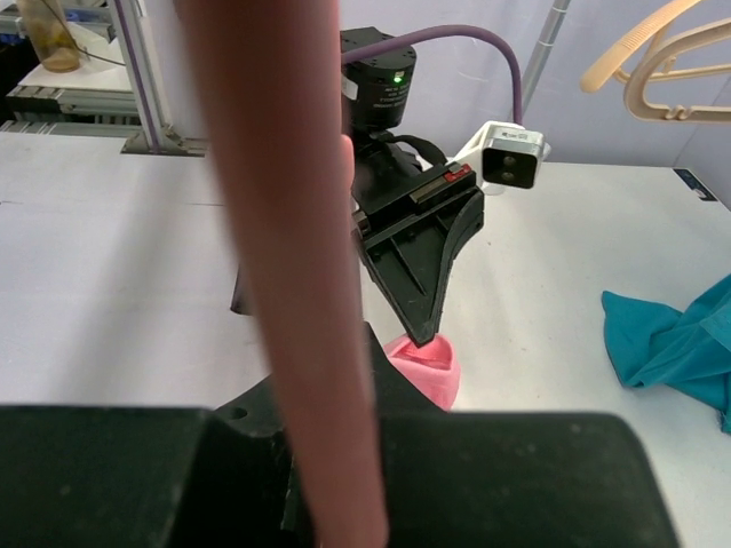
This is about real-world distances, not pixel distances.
Pixel (x=97, y=66) and pixel (x=180, y=274) are 64.8 centimetres apart.
The z-distance from the camera to pixel (x=180, y=274) is 61.0 centimetres.
Between pixel (x=108, y=387) and pixel (x=612, y=341), the greater distance from the camera belongs to pixel (x=612, y=341).
In terms of distance to the camera, between pixel (x=360, y=108) and pixel (x=585, y=136) the larger belongs to pixel (x=585, y=136).
Between pixel (x=97, y=66) and pixel (x=18, y=133), the one that lies farther from the camera is pixel (x=97, y=66).
